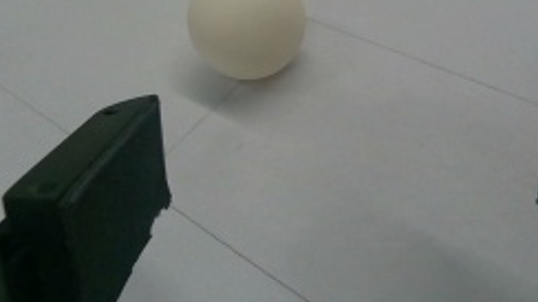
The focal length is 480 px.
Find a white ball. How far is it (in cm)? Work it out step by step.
Location: (245, 7)
Edges: (188, 19), (305, 19)
Apparent span = 305 - 188 = 117 px
Physical span ~ 3.8 cm
Distance from the camera = focal length * physical span / apparent span = 480 * 3.8 / 117 = 15.6 cm
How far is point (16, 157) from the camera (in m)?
0.158
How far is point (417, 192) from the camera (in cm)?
13.8
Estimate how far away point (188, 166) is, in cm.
15.1
